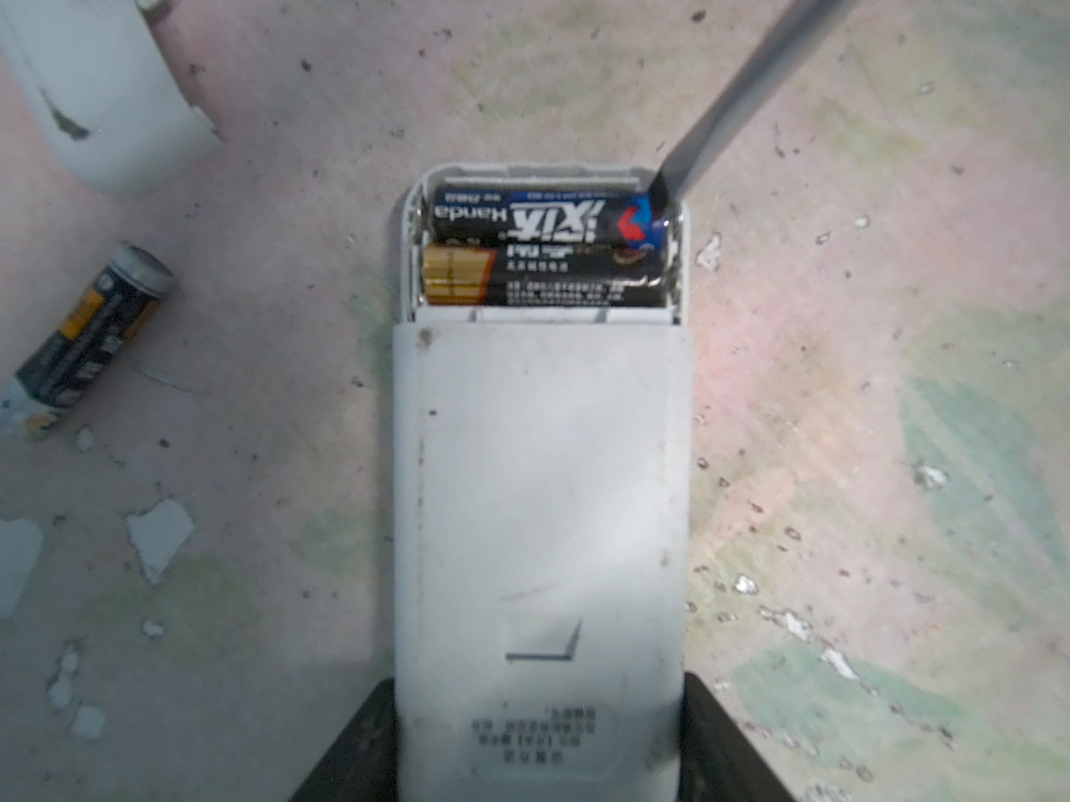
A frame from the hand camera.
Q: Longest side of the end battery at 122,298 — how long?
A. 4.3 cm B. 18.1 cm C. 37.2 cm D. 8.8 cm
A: A
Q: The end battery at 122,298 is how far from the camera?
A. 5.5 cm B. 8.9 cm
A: B
